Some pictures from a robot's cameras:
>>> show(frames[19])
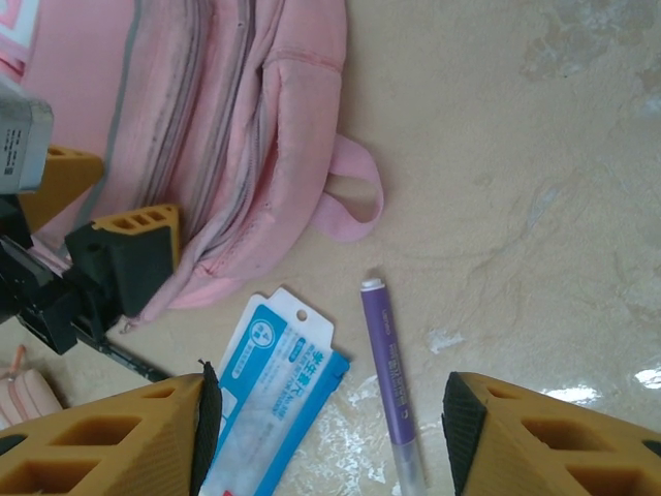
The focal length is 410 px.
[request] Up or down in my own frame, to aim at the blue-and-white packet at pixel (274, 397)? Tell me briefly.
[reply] Direction: down.
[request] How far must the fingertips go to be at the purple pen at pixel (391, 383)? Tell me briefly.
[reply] Estimated at 6.2 inches.
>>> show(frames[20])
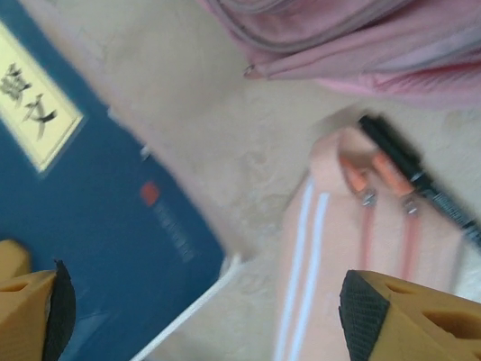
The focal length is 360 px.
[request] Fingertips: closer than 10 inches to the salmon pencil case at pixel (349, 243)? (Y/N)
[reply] Y.
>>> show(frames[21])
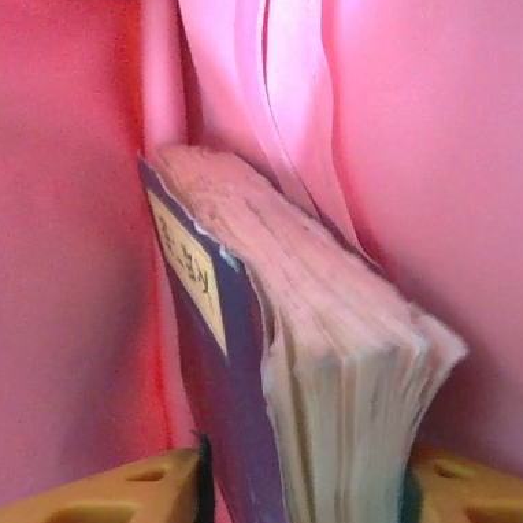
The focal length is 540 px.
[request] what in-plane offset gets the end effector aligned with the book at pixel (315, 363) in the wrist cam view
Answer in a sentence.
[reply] Jog 0.1 inches to the right and 1.4 inches up.
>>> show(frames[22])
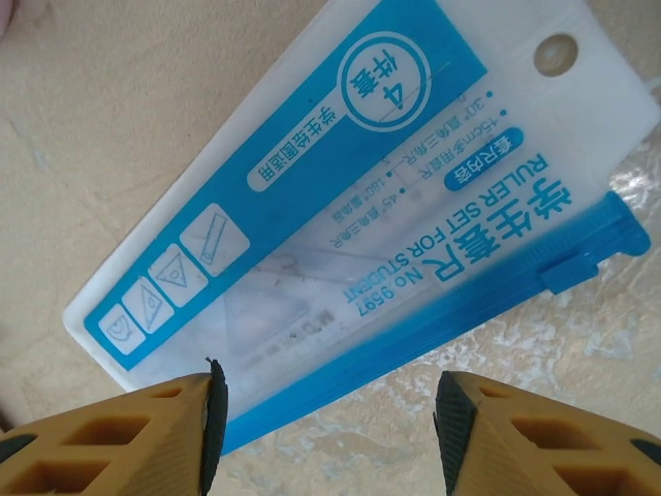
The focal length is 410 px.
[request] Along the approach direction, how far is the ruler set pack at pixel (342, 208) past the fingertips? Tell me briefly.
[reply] About 1.2 inches along the axis.
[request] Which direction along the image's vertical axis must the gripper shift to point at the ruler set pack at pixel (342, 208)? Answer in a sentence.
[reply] Shift up.
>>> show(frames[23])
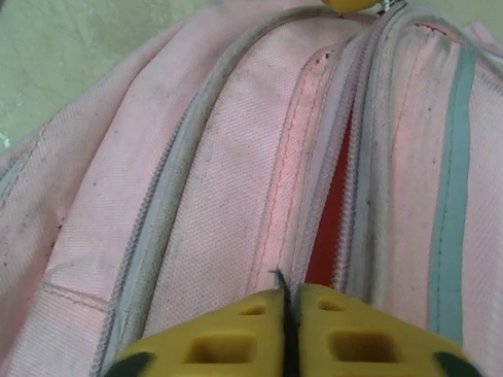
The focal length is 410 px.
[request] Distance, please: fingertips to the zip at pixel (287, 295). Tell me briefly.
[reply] 0.4 inches.
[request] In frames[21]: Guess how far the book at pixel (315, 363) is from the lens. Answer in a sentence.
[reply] The book at pixel (315, 363) sits about 2.4 inches away.
